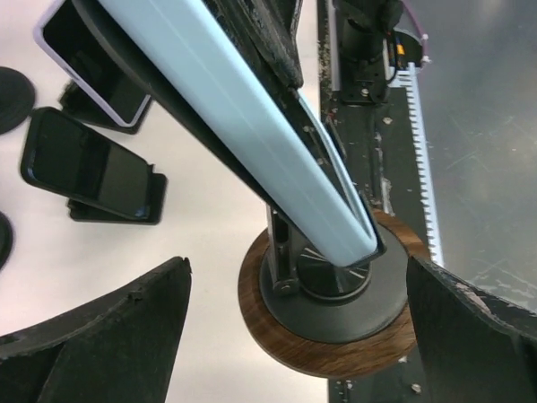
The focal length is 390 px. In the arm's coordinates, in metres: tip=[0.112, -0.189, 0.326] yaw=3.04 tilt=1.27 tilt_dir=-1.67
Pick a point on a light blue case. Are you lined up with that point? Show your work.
Light blue case: at (173, 27)
Spot straight below the gripper: (296, 264)
Gap right in the picture ≈ -0.016 m
Gap up in the picture ≈ 0.007 m
Picture right, in the arm's axes = (cos(yaw), sin(yaw)) = (cos(3.04), sin(3.04)) = (-0.995, 0.101)
Picture up, in the arm's axes = (-sin(yaw), cos(yaw)) = (-0.101, -0.995)
Move = gap right * picture right + gap up * picture up = -0.016 * (-0.995, 0.101) + 0.007 * (-0.101, -0.995) = (0.015, -0.009) m
Goal = tip + move = (0.112, -0.189) + (0.015, -0.009) = (0.127, -0.198) m
Length of the move = sqrt(0.015^2 + (-0.009)^2) = 0.017 m
Lined up (within 0.02 m)? 0.017 < 0.02, so yes
